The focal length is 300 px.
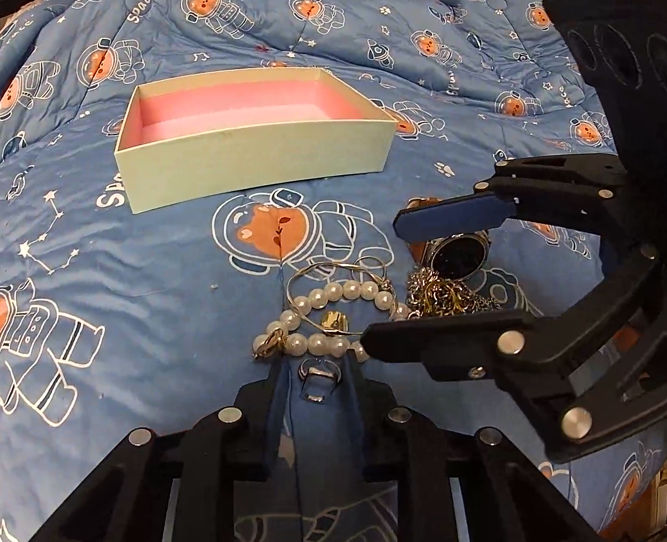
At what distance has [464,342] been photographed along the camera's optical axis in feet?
0.25

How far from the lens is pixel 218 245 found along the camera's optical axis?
0.516ft

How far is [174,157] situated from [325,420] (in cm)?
16.1

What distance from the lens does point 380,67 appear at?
0.46 metres

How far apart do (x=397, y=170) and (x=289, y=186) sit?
0.10 m

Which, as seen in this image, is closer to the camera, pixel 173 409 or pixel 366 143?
pixel 173 409

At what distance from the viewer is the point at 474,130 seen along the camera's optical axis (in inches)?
13.10

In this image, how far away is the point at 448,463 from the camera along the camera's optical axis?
6.2 centimetres

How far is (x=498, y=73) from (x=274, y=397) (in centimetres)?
78.4

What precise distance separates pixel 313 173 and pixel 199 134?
8.9 centimetres

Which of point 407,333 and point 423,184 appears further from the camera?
point 423,184

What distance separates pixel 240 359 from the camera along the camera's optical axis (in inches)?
4.60

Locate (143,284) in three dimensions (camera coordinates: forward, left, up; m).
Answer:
(0.130, 0.095, -0.006)

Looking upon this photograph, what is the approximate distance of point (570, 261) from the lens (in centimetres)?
22.0

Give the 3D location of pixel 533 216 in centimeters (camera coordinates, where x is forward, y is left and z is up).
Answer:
(11.2, -9.1, 2.5)

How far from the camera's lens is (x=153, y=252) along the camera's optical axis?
14.5 cm

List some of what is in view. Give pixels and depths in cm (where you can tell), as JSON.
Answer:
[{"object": "box", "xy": [254, 166], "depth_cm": 18.5}, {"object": "small ring", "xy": [318, 370]}, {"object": "watch", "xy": [457, 257], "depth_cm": 16.7}, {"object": "blue quilt", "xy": [72, 245], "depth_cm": 13.5}]

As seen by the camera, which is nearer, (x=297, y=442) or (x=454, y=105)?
(x=297, y=442)
